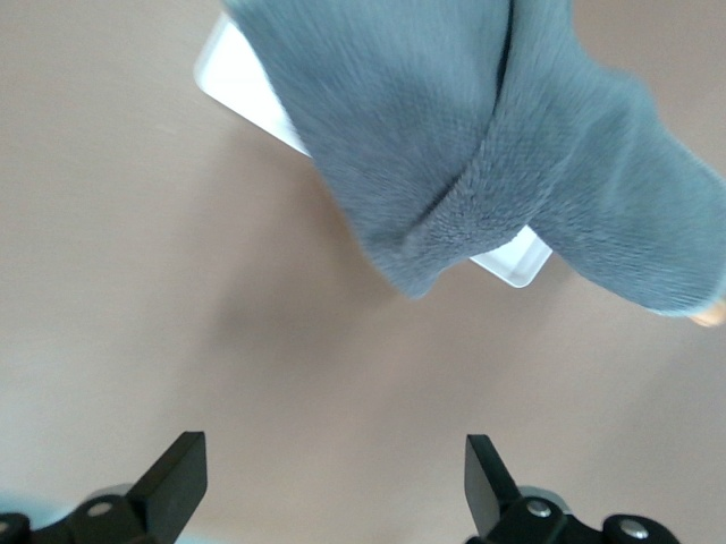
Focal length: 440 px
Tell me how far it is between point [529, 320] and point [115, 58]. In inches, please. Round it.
Around 12 inches, point to point.
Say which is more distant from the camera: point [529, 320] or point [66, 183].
Point [529, 320], I'd say.
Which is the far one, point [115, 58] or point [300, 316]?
Point [300, 316] is farther.
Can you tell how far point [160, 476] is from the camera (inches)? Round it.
Looks like 5 inches.
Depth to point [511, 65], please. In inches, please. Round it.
5 inches from the camera.
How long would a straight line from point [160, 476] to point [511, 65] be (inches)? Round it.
That's roughly 6 inches.
